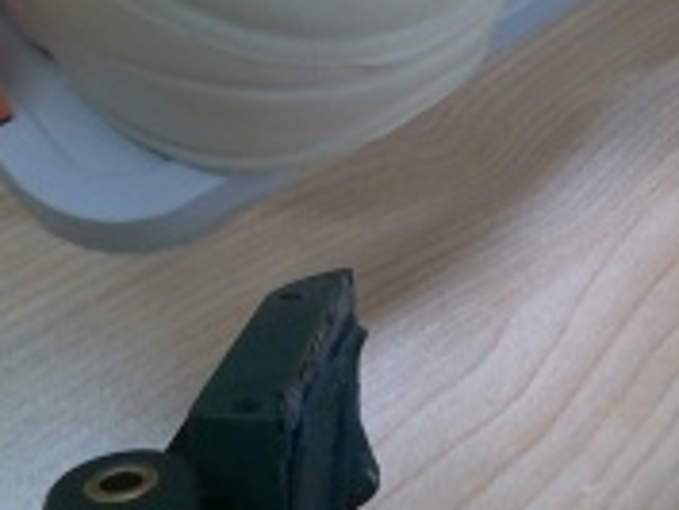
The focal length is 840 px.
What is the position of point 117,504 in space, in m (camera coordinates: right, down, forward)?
(-0.018, 0.020, 0.070)

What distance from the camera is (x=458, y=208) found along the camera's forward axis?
17.7 cm

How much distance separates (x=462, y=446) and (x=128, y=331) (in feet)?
0.21

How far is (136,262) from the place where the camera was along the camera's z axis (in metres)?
0.16

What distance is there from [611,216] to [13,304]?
0.12 meters

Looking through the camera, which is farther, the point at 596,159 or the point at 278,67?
the point at 596,159

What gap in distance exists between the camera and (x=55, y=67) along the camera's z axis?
0.552ft

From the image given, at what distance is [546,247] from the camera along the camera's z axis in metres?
0.17

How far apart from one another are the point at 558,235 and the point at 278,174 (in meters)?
0.06

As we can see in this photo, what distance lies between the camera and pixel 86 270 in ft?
0.53

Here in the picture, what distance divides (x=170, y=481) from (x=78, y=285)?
0.10 m

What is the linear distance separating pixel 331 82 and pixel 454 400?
6.4 cm

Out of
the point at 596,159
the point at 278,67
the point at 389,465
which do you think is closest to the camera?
the point at 278,67

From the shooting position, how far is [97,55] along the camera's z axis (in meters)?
0.14

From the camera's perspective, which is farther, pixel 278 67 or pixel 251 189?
pixel 251 189

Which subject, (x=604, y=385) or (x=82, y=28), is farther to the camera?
(x=604, y=385)

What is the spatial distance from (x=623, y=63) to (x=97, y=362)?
137mm

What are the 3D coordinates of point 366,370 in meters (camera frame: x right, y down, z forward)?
(0.005, 0.022, 0.159)

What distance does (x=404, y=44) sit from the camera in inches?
5.27

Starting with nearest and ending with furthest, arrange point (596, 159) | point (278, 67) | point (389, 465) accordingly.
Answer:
point (278, 67)
point (389, 465)
point (596, 159)

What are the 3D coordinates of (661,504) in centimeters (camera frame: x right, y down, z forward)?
(6.3, 4.9, 15.3)

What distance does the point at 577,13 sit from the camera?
0.20 m

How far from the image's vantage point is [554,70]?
196 mm
